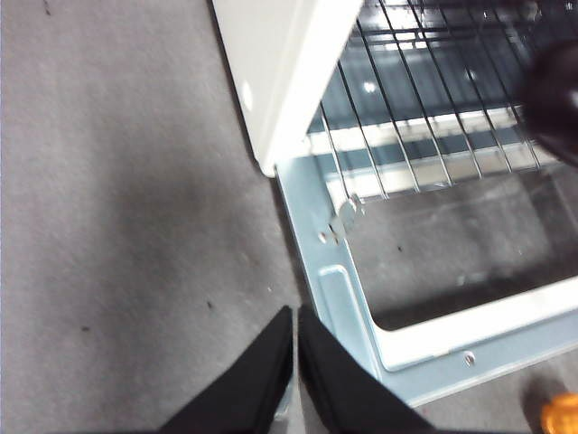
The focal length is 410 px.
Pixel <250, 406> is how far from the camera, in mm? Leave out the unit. 71
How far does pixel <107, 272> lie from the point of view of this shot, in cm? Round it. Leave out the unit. 26
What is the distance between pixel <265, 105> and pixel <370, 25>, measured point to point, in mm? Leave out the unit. 167
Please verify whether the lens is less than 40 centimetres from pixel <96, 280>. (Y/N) Y
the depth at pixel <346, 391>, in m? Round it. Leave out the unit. 0.07
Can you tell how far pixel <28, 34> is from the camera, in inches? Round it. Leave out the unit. 12
